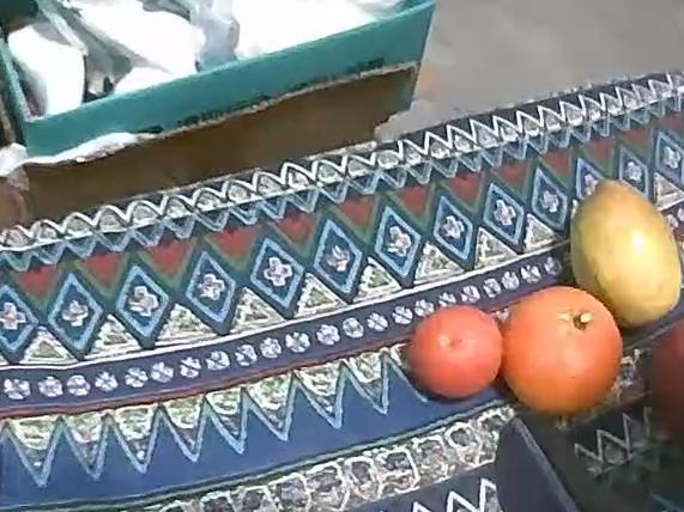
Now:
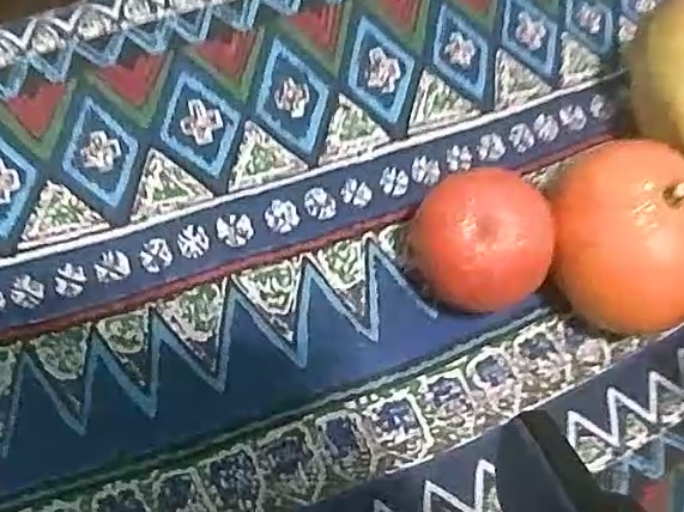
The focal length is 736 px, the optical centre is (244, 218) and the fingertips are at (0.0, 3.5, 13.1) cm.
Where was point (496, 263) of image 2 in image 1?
[462, 365]
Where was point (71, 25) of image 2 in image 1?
[193, 201]
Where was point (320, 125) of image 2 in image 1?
[355, 276]
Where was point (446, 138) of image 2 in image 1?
[439, 287]
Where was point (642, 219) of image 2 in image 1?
[559, 339]
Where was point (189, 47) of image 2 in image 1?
[272, 221]
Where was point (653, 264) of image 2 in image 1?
[567, 370]
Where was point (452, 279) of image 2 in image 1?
[433, 376]
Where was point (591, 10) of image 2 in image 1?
[551, 196]
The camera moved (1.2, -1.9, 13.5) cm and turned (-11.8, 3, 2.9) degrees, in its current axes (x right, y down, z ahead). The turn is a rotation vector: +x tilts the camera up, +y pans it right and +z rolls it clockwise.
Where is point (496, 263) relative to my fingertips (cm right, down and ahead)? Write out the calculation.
Match in image 1: (462, 365)
Lens distortion: small
Corrected for the turn = (462, 365) rotated by (11.8, -3, -2.9) degrees = (420, 201)
Shift in x = 420 - 496 = -76 px
Pixels from centre = 420 - 244 = 176 px
Depth = (focal length * move right - pixels from centre * move ahead) / shift = (736 * 1.2 - 176 * 13.5) / (-76) = (883.2 - 2376) / (-76) = -1492.8 / (-76) = 19.6 cm
Right of the camera ~ 7.0 cm
Down from the camera ~ 1.2 cm
Offset = (right, down, depth) - fingertips = (7.0, 1.2, 19.6) - (0.0, 3.5, 13.1) = (7.0, -2.3, 6.5) cm
Between the fingers? no
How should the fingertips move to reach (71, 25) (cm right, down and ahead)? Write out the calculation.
Match in image 1: (193, 201)
Lens distortion: too large to triangulate
Depth by eye ~ 25.9 cm
Right of the camera ~ -6.4 cm
Down from the camera ~ -7.1 cm
Offset = (right, down, depth) - fingertips = (-6.4, -7.1, 25.9) - (0.0, 3.5, 13.1) = (-6.4, -10.6, 12.8) cm
Between the fingers? no
